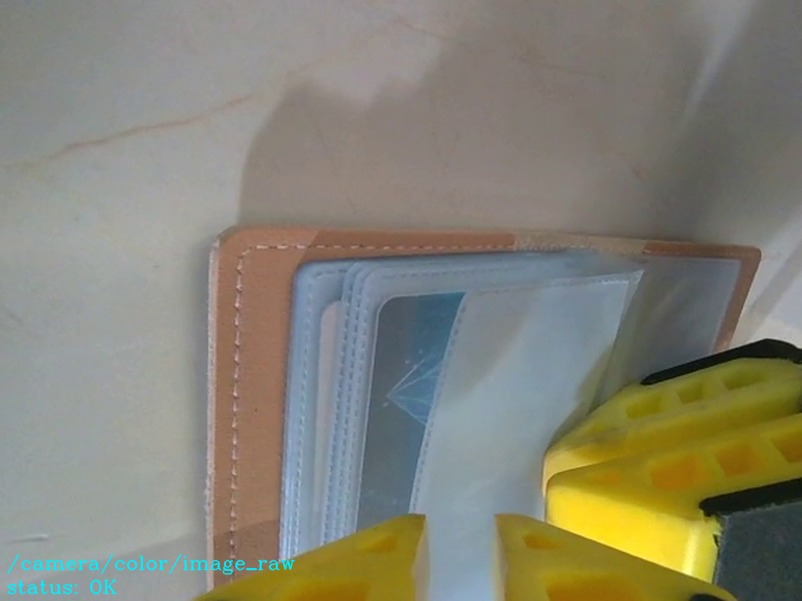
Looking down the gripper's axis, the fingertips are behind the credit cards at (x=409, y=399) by 0.023 metres.
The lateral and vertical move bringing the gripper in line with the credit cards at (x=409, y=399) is 0.010 metres left and 0.014 metres up.
